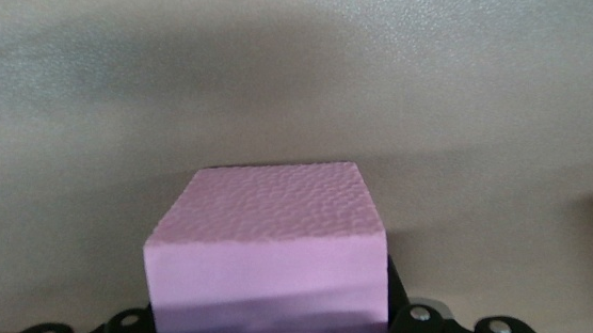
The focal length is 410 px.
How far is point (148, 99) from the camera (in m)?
0.151
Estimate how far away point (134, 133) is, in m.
0.154
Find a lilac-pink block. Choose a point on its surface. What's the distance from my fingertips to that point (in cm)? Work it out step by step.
Where the fingertips would meet: pixel (286, 269), depth ≈ 16.4 cm
Lilac-pink block: pixel (267, 256), depth ≈ 10.0 cm
Forward = object depth - fingertip depth = 10.0 - 16.4 = -6.4 cm
Right of the fingertips ≈ -0.1 cm
Down from the fingertips ≈ -2.6 cm
Total distance = sqrt(forward^2 + right^2 + down^2) = sqrt((-6.4)^2 + (-0.1)^2 + (-2.6)^2) = 6.9 cm
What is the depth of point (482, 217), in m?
0.164
